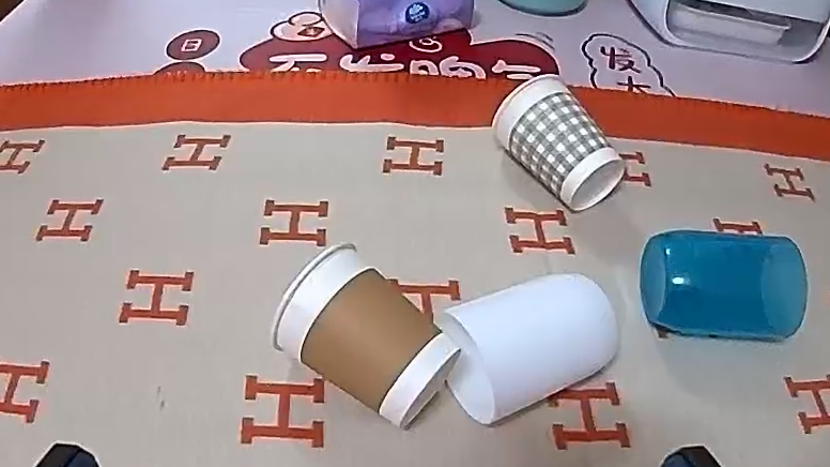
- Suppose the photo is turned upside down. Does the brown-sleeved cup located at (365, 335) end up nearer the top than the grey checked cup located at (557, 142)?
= yes
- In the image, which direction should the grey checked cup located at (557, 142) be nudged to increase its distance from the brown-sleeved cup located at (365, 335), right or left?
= right
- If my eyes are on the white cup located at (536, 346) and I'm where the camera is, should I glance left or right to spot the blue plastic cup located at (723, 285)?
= right
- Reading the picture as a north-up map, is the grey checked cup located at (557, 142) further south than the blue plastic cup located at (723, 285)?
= no
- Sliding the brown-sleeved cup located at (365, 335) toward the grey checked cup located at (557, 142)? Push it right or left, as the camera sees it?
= right
